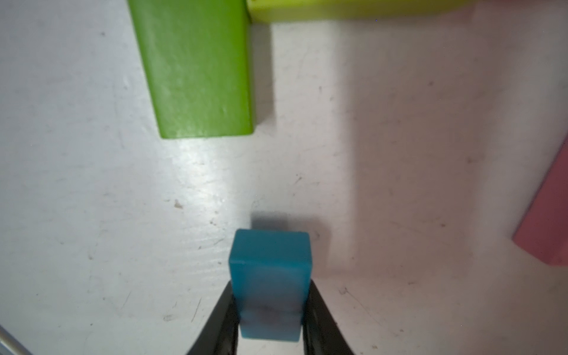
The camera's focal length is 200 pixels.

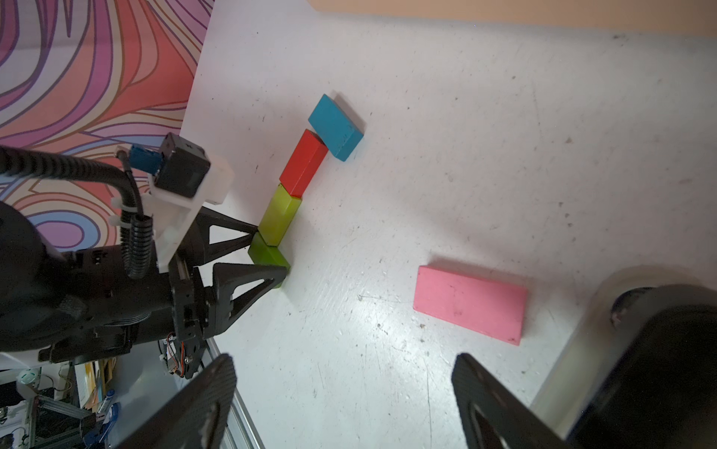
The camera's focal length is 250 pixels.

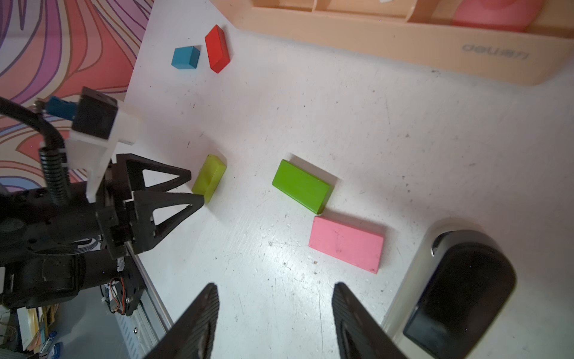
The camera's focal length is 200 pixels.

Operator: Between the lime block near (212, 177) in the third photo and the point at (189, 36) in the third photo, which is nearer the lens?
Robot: The lime block near (212, 177) in the third photo.
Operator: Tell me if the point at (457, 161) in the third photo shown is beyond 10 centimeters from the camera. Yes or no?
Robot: Yes.
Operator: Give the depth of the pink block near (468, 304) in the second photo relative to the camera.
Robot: 15 centimeters.
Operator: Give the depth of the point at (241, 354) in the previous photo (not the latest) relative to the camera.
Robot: 31 centimeters.
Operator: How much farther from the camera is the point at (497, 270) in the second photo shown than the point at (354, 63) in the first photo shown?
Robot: 9 centimeters.
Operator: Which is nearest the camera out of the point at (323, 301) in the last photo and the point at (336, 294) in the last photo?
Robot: The point at (336, 294) in the last photo.
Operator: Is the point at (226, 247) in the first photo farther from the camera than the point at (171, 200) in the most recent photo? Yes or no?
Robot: No.
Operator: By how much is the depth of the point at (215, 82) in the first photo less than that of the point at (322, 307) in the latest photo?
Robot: 14 centimeters.
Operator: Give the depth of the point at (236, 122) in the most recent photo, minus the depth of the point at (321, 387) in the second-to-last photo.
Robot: 5 centimeters.
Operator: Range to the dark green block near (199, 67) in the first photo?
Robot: 6 centimeters.
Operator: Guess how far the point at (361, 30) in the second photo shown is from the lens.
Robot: 24 centimeters.
